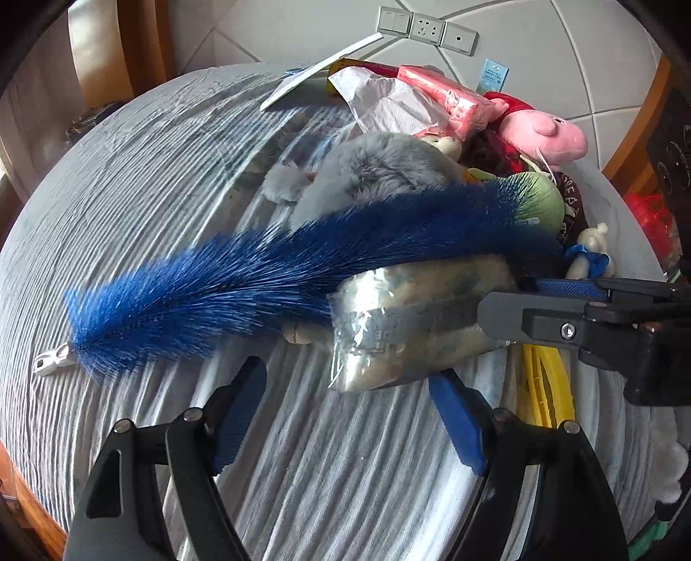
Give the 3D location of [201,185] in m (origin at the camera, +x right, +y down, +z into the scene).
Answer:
(-0.135, -0.100, 0.209)

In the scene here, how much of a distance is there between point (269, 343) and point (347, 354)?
0.069 metres

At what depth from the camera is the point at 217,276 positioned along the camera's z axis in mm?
111

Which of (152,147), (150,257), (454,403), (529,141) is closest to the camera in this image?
(454,403)

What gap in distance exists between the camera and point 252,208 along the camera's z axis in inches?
7.66

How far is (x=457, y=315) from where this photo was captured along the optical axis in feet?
0.325

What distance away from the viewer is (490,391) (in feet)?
0.447

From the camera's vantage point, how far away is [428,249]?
0.101 metres

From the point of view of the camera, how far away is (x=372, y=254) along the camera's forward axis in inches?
4.13

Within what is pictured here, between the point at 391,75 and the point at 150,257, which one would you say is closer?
the point at 150,257

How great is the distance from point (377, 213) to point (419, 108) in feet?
0.620

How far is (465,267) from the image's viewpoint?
0.338ft

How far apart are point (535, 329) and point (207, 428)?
11.1cm

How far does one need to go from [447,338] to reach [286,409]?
0.091 meters

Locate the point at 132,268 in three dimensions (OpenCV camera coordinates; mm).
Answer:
(-170, -19, 162)

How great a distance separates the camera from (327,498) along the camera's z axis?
0.360 ft

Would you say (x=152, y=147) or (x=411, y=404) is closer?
(x=411, y=404)

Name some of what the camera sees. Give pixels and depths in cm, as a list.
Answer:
- grey plush (372, 172): 14.5 cm
- long blue bristle brush (268, 272): 11.2 cm
